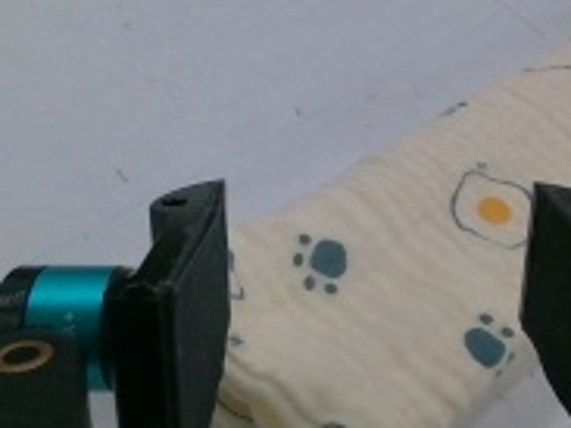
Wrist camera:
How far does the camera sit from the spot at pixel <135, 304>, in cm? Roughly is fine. Roughly 7 cm
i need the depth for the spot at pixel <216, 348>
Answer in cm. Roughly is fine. Roughly 9 cm
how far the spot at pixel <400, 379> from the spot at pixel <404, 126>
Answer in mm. Roughly 116 mm
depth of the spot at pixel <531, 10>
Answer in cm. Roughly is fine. Roughly 30 cm
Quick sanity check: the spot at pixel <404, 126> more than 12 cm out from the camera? Yes
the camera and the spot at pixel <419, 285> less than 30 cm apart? Yes
